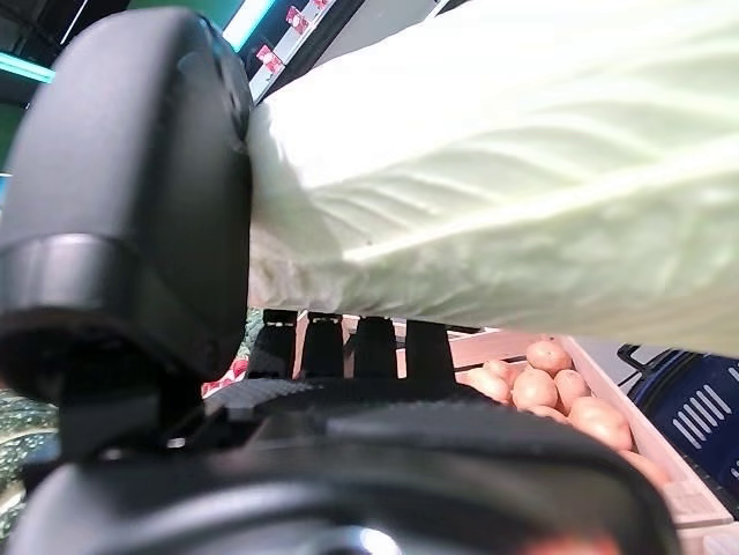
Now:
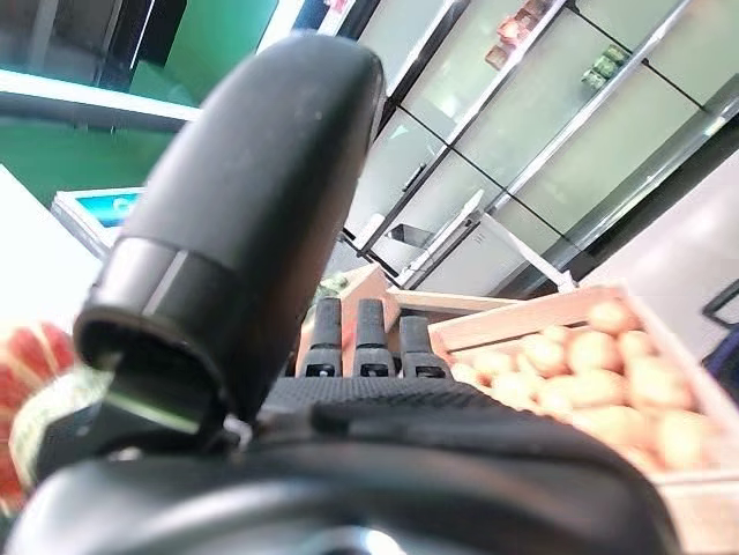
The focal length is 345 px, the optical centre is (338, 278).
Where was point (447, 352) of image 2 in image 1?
hidden
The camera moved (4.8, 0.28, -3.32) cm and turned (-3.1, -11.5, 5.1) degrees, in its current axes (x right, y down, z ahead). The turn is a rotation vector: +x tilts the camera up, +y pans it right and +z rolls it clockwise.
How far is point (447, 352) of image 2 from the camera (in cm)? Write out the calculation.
In image 1: hidden, so can't triangulate
Estimated depth ≈ 73.7 cm
